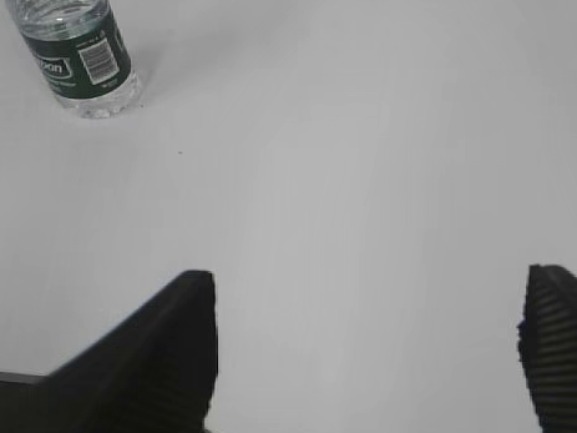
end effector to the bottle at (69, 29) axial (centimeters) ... 28.8
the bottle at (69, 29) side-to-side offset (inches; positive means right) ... -7.1
